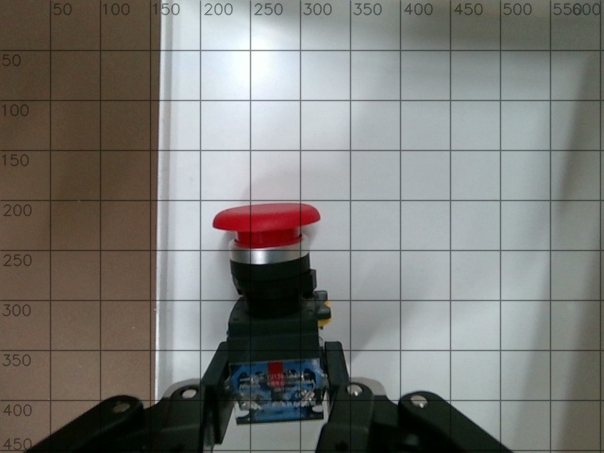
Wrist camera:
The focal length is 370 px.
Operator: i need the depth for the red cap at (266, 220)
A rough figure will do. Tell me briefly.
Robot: Its depth is about 12 cm.
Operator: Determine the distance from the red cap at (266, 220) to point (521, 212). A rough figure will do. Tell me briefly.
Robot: 12 cm or so.
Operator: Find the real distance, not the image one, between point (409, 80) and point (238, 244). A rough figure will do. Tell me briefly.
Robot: Roughly 10 cm.
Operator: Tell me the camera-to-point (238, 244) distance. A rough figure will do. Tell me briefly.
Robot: Its depth is about 13 cm.
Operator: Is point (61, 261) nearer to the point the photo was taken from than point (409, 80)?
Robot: no
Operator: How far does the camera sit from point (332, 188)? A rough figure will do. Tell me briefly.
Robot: I'd estimate 16 cm.
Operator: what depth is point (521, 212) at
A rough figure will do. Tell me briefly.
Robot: Point (521, 212) sits about 16 cm away.
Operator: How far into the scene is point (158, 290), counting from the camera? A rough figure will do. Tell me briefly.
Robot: The camera is 15 cm from point (158, 290).
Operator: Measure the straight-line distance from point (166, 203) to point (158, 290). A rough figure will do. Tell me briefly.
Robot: Best guess: 4 cm.
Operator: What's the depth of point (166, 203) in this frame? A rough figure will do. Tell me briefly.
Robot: Close to 15 cm.
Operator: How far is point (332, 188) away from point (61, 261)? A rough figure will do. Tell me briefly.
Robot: ~26 cm
